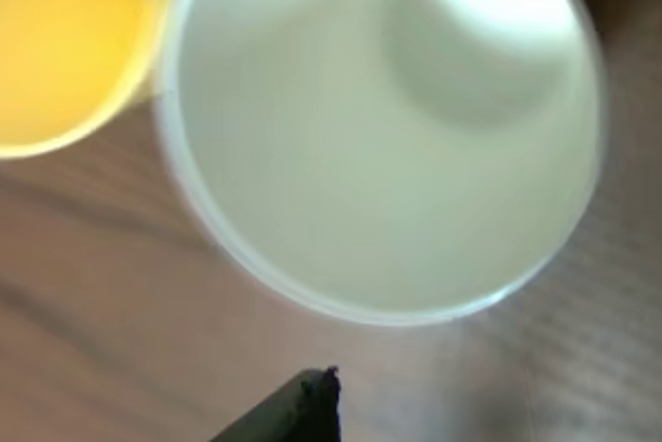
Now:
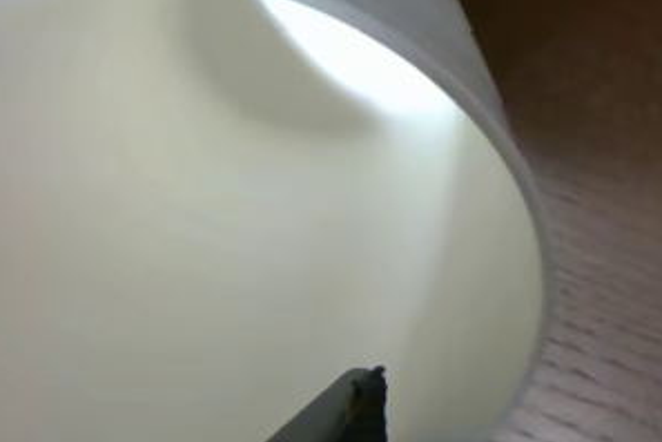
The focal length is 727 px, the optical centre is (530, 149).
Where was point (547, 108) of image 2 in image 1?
[610, 25]
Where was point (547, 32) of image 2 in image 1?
out of view
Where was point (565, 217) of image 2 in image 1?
[622, 115]
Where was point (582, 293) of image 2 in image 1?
[635, 178]
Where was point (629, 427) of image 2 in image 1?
out of view
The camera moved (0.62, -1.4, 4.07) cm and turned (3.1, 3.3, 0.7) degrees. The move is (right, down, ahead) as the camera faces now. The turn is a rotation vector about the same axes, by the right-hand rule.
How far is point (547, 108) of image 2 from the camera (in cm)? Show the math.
In image 1: (610, 25)
Lens distortion: small
Corrected for the turn = (610, 25) rotated by (-3.1, -3.3, -0.7) degrees = (566, 65)
Shift in y = 65 - 108 = -43 px
Pixels from centre = 65 - 149 = -84 px
Depth = (focal length * move down - pixels from centre * move ahead) / shift = (727 * (-1.4) - (-84) * 4.07) / (-43) = (-1017.8 - (-341.88)) / (-43) = -675.92 / (-43) = 15.7 cm
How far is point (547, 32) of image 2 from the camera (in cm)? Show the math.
In image 1: out of view, so can't triangulate
Depth: about 15.4 cm
